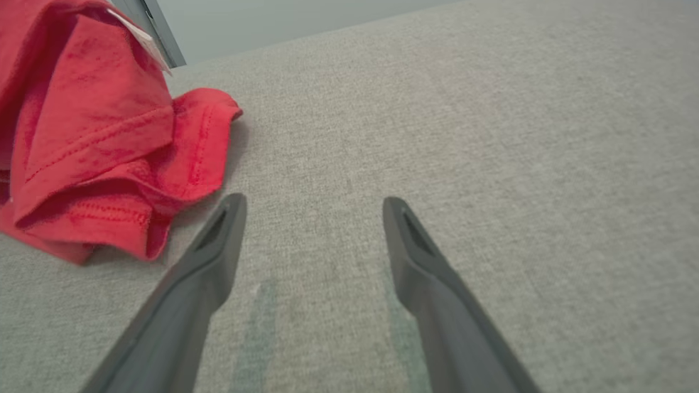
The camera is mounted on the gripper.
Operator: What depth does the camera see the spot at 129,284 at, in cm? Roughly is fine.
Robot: 14 cm
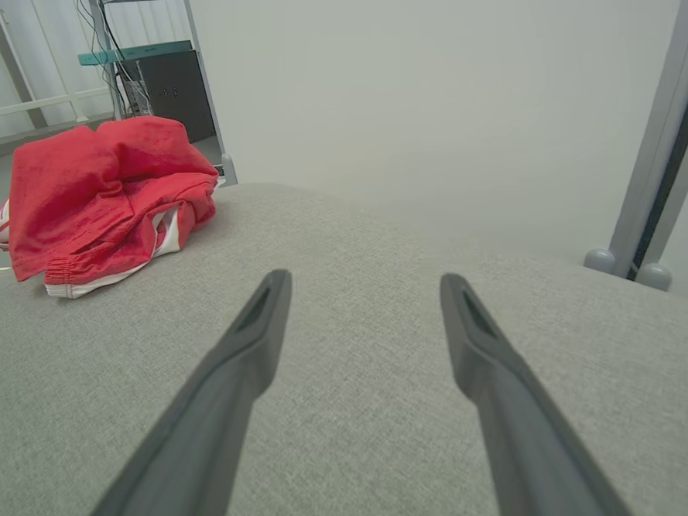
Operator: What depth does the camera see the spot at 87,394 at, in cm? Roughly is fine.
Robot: 23 cm
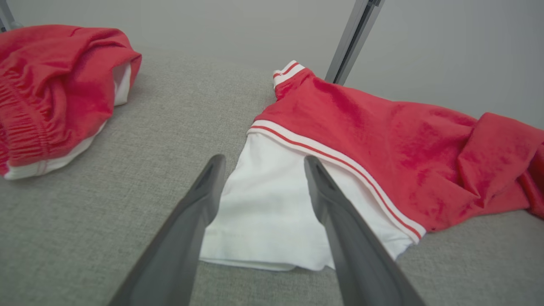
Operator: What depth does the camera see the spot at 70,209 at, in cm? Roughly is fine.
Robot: 13 cm
